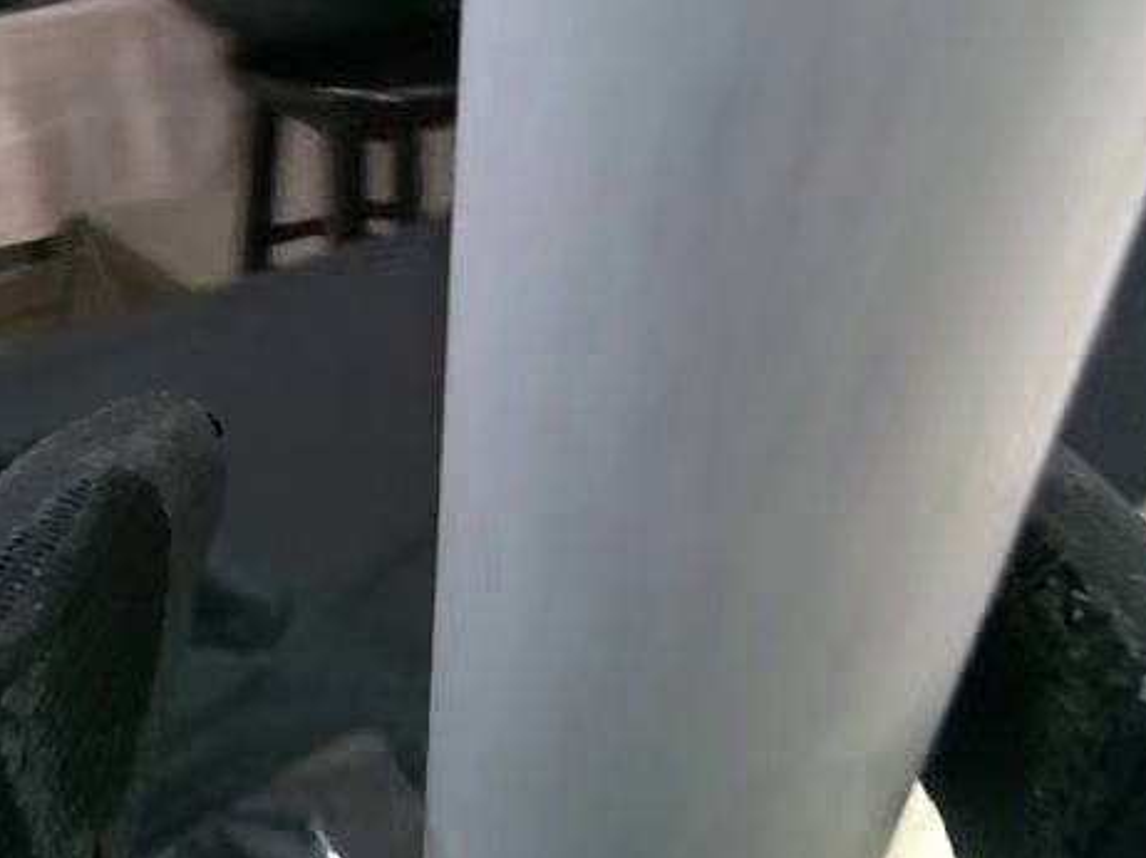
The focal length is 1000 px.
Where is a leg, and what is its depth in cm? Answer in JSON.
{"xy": [804, 288], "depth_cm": 4.7}
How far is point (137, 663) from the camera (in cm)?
7.5
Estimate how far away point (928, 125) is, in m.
0.044
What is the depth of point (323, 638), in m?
0.242
